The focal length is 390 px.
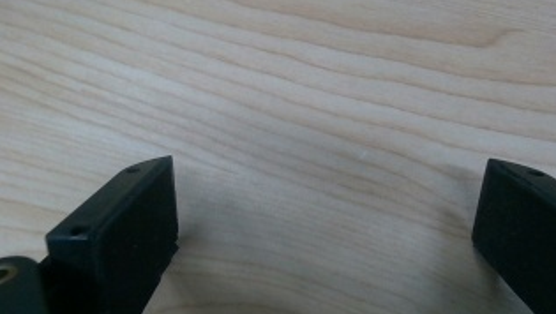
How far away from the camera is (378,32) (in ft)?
0.45

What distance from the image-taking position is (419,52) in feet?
0.44

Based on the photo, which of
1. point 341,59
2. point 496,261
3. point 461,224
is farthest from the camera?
point 341,59

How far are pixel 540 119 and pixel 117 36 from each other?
149 mm

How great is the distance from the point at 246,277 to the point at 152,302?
0.03 m

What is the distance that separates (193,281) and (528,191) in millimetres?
82

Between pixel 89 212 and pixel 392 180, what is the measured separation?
81 mm

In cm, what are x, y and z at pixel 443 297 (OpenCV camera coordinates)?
(4.3, 3.7, 9.8)

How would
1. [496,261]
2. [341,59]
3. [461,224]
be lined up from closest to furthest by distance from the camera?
[496,261] < [461,224] < [341,59]

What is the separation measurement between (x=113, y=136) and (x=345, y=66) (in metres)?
0.08

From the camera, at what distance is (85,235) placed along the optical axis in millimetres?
61

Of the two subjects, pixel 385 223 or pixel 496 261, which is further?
pixel 385 223

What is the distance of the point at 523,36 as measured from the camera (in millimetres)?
136

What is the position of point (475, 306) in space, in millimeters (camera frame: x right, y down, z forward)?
(51, 39, 97)

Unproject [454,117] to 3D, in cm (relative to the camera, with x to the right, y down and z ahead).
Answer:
(5.6, -1.3, 12.1)

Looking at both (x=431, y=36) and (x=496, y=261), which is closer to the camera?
(x=496, y=261)

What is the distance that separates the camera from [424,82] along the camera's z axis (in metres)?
0.13

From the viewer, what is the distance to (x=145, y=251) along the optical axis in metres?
0.08

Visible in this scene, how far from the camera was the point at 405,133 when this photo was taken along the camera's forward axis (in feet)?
0.39

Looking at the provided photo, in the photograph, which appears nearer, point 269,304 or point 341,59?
point 269,304

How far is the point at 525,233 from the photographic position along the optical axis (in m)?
0.07

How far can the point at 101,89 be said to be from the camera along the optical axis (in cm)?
13.2

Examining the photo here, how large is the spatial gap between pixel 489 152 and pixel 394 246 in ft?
0.14
